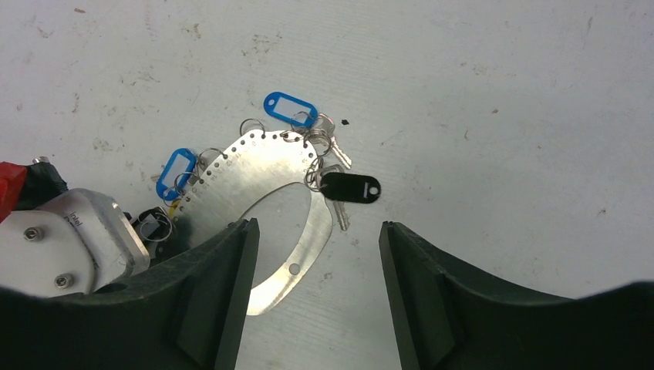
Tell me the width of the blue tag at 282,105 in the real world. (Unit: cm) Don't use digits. two centimetres
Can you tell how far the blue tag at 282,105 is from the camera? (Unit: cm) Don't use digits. twenty-nine centimetres
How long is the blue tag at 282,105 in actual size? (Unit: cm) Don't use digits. five centimetres
